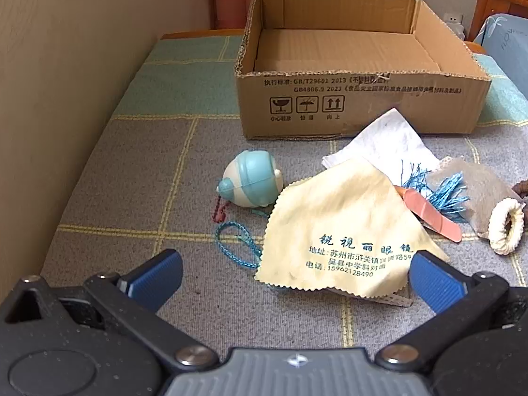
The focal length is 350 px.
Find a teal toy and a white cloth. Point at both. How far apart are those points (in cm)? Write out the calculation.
Teal toy: at (252, 179), depth ≈ 26.3 cm
White cloth: at (390, 144), depth ≈ 33.1 cm
Difference in the image plane ≈ 12.8 cm
Depth difference = 33.1 - 26.3 = 6.8 cm
Straight-line distance = √(difference in the image plane² + depth difference²) = √(12.8² + 6.8²) = 14.5 cm
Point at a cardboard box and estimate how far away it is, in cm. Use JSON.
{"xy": [367, 59], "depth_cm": 44.1}
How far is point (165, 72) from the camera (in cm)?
44.1
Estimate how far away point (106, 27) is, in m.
0.36
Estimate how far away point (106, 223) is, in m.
0.28
